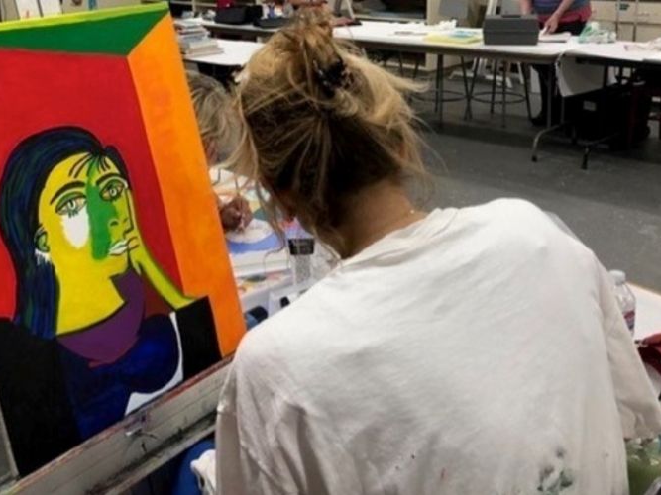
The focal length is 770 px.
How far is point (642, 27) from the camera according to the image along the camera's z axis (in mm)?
5475

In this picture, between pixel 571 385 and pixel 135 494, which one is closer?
pixel 571 385

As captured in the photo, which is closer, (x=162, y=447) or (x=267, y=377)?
(x=267, y=377)

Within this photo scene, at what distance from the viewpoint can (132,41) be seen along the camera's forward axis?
3.58ft

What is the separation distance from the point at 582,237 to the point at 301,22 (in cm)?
275

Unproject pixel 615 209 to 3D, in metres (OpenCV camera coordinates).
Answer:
(1.37, -0.18, 3.76)

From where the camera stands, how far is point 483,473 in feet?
2.47

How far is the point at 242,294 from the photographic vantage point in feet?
5.01

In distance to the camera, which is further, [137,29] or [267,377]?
[137,29]

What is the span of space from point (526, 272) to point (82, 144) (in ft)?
1.96

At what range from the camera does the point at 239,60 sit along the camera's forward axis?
13.2 feet

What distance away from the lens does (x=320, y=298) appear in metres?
0.80

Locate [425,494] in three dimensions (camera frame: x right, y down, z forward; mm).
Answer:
(93, 242, 759)

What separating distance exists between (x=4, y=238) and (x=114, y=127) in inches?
8.8

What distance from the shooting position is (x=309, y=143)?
0.89 metres

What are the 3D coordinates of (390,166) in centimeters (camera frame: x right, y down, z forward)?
(7, -10, 92)

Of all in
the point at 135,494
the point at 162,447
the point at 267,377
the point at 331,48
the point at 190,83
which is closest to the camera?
the point at 267,377

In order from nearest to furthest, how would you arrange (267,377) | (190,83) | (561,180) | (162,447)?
(267,377)
(162,447)
(190,83)
(561,180)

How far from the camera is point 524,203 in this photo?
3.05 feet

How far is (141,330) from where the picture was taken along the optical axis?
1080mm

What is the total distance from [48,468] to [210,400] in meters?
0.26

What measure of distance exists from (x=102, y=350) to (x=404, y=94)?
0.52m

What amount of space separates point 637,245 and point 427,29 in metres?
2.39
